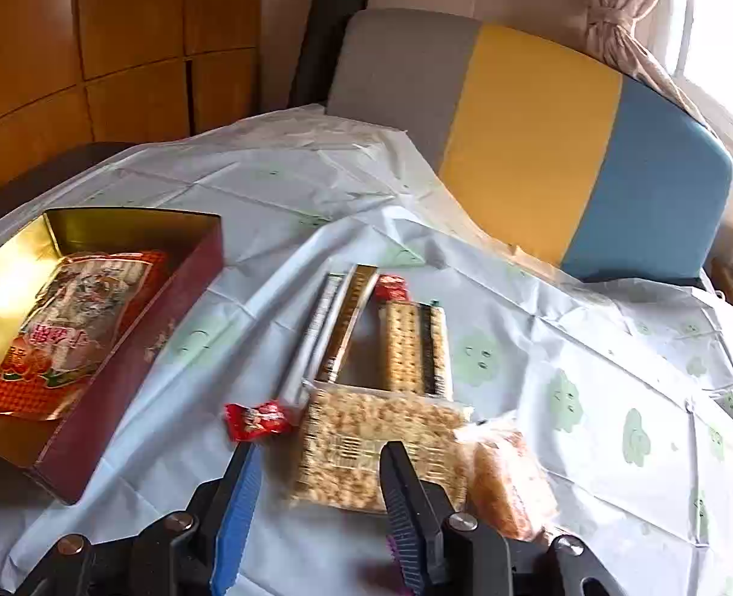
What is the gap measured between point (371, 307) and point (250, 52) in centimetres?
138.1

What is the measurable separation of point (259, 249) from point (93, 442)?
249 millimetres

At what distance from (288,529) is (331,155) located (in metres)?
0.537

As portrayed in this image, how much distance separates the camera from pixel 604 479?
0.236 metres

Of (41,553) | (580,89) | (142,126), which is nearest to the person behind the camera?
(41,553)

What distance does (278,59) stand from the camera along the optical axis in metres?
1.224

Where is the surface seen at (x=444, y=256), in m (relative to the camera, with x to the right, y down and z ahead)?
(0.087, -0.047, 0.404)

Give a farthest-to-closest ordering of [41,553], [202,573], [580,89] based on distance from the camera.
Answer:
1. [580,89]
2. [41,553]
3. [202,573]

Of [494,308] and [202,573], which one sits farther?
[494,308]

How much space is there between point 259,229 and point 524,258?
0.650 metres

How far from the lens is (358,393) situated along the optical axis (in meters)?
0.222

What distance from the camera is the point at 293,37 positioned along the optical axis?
3.749ft

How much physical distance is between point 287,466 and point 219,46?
1396 millimetres

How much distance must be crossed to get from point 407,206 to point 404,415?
39.4cm

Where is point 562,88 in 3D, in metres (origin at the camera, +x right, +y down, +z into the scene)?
(0.473, -0.507, 0.692)

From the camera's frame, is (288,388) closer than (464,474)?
No

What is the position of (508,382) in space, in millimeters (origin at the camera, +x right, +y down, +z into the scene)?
(123, 68, 294)

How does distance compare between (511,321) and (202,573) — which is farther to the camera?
(511,321)

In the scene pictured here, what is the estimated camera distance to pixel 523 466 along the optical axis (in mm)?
207

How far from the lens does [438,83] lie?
82.5 centimetres

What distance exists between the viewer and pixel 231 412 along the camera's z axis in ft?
0.702

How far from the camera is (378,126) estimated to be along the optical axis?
0.842 meters

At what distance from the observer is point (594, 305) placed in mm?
647
